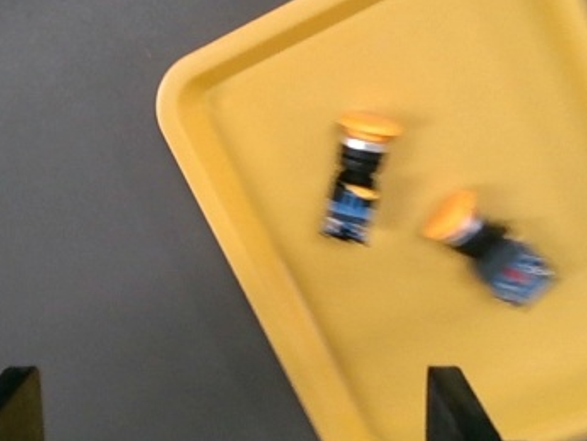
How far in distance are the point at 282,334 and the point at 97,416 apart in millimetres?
181

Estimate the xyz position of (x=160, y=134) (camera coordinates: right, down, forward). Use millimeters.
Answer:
(-94, -61, 457)

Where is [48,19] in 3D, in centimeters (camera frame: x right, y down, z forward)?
(-17.2, -14.1, 44.1)

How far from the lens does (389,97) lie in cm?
42.8

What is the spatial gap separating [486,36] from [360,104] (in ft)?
0.293

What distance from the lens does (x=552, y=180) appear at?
0.432 meters

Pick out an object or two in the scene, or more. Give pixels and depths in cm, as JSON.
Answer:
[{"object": "tray", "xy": [279, 309], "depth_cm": 45.7}]

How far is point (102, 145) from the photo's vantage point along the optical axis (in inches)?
18.26

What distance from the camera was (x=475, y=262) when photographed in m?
0.425

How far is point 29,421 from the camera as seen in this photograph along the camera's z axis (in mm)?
148

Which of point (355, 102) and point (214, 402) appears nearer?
point (355, 102)

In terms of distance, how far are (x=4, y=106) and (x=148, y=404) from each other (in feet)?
0.828

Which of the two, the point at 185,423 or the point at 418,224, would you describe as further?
the point at 185,423

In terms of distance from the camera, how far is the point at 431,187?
443 millimetres

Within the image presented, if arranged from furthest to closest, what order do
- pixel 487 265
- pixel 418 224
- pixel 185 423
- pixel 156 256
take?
pixel 185 423, pixel 156 256, pixel 418 224, pixel 487 265

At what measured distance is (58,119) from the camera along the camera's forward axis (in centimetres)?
46.2

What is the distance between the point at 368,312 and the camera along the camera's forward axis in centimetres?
47.4

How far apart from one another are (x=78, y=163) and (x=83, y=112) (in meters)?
0.038
